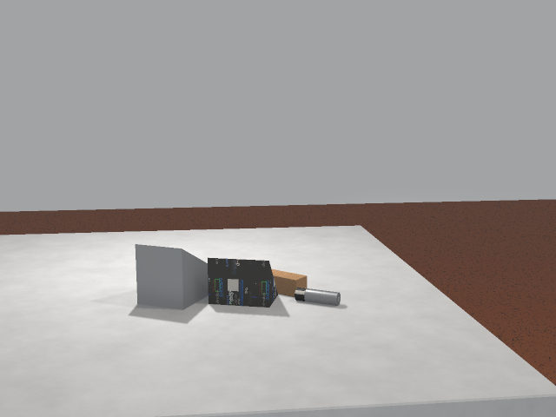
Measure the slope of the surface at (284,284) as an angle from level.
90 degrees.
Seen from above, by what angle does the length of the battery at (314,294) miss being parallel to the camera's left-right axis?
25 degrees.
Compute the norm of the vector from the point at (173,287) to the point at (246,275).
11.3 centimetres.
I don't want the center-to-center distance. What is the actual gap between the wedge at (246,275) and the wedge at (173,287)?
0.9 centimetres.
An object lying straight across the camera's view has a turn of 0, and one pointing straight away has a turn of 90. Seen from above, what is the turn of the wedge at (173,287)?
68 degrees.
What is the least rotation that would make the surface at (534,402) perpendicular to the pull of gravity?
90 degrees.
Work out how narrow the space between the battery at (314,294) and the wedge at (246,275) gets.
3.3 centimetres.
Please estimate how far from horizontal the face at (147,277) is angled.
90 degrees.
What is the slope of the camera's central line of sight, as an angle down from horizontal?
10 degrees.
